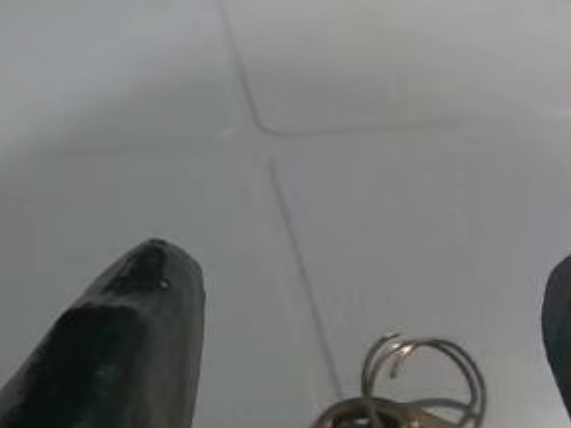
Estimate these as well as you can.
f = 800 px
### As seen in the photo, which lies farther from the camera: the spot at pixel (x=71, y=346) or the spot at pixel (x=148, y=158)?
the spot at pixel (x=148, y=158)

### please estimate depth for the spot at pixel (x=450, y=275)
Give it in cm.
14.8 cm

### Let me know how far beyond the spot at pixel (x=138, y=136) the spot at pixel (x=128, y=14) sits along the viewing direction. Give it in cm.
5.0 cm

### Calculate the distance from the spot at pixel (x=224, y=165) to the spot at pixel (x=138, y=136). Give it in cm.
2.5 cm

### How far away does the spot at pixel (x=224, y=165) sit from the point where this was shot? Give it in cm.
18.0 cm

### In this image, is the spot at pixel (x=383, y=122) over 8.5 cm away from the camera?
yes

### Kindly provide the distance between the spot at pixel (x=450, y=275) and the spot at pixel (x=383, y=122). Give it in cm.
5.4 cm

